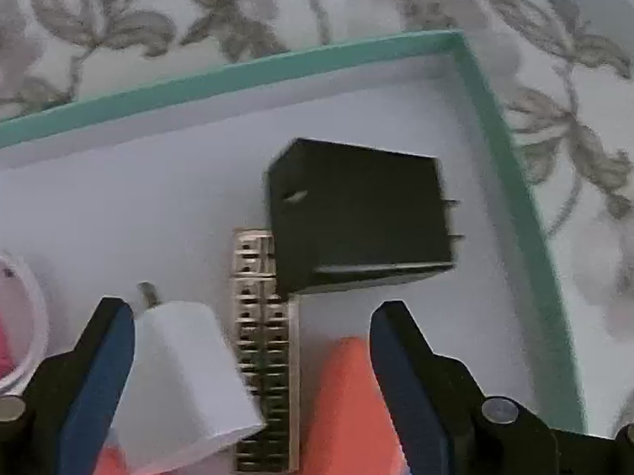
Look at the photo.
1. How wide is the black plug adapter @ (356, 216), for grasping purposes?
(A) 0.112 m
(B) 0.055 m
B
